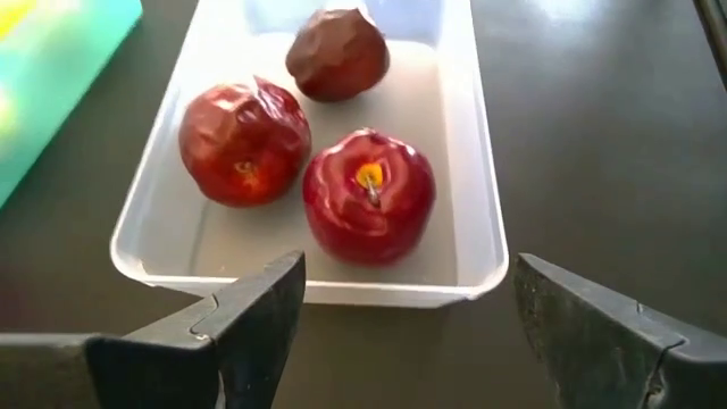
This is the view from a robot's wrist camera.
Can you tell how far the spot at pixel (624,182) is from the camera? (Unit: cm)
Approximately 26.3 cm.

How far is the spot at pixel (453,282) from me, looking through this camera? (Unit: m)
Approximately 0.225 m.

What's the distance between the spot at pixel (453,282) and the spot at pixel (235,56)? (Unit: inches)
Approximately 9.5 in.

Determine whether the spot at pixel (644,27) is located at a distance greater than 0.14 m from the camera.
Yes.

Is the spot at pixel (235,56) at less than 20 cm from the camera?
No.

